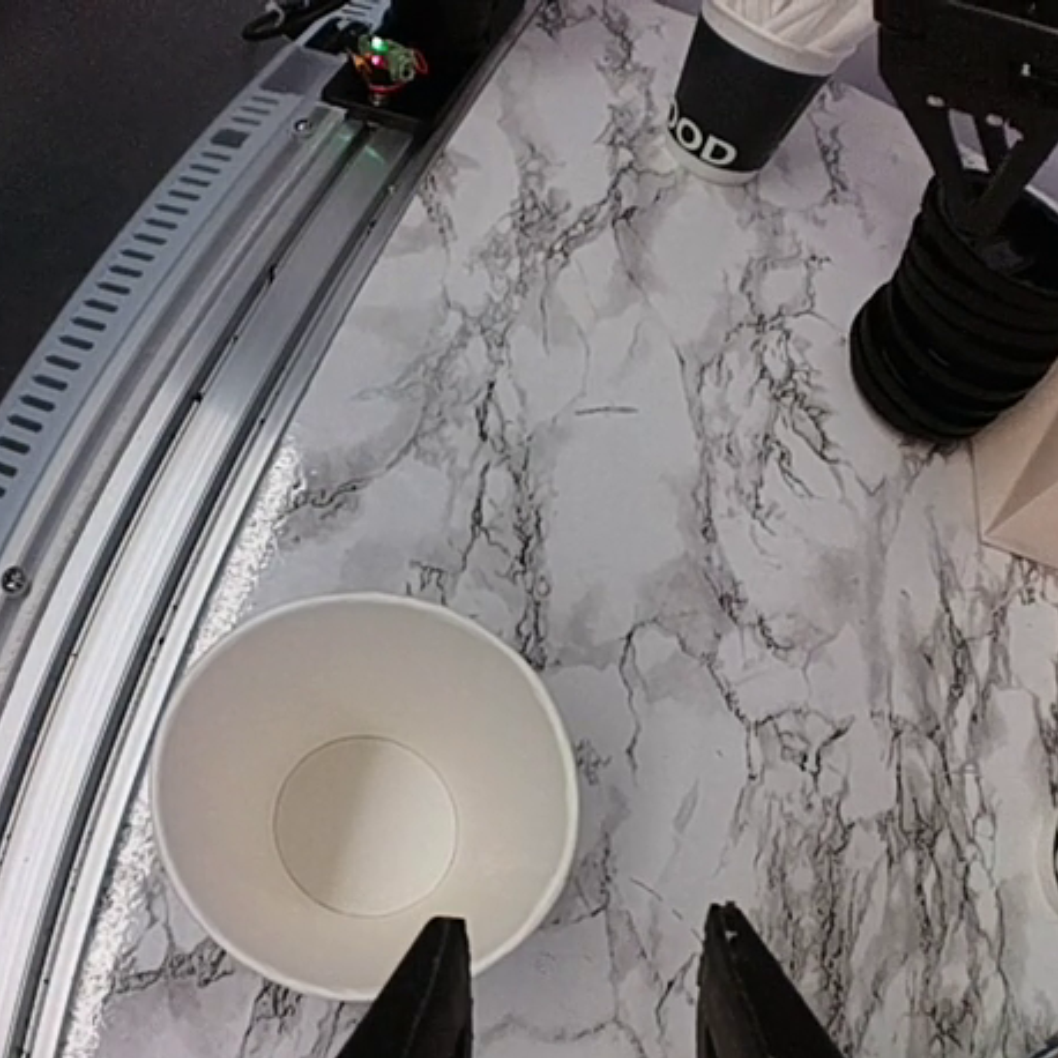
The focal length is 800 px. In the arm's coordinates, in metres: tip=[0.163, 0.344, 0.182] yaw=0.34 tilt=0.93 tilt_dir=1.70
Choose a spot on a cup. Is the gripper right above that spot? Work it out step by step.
Cup: at (747, 86)
Where the gripper would land: (497, 936)
Offset right in the picture ~ 0.122 m
Offset up in the picture ~ 0.383 m
Picture right, in the arm's axes = (cos(yaw), sin(yaw)) = (cos(0.34), sin(0.34)) = (0.943, 0.333)
Picture up, in the arm's axes = (-sin(yaw), cos(yaw)) = (-0.333, 0.943)
Move = offset right * picture right + offset up * picture up = 0.122 * (0.943, 0.333) + 0.383 * (-0.333, 0.943) = (-0.012, 0.402) m
Goal = tip + move = (0.163, 0.344) + (-0.012, 0.402) = (0.151, 0.746) m
Length of the move = sqrt((-0.012)**2 + 0.402**2) = 0.402 m
Lined up (within 0.02 m)? 0.402 >= 0.02, so no
